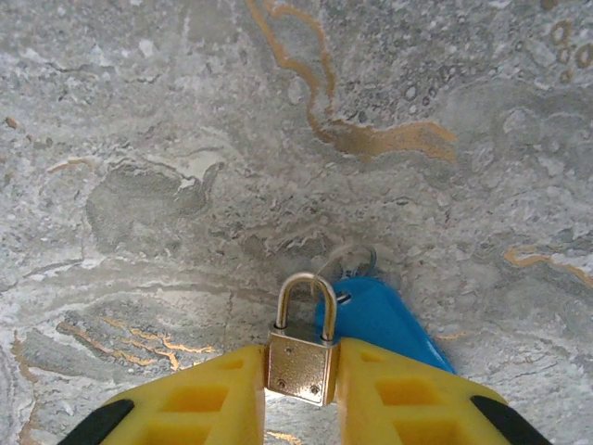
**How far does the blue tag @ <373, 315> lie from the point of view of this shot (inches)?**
That's 3.5 in.

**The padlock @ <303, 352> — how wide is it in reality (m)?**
I'd estimate 0.017 m.

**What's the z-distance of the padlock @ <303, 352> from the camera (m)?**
Its depth is about 0.088 m.

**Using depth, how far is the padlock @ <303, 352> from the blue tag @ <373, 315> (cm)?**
1.9 cm or so.

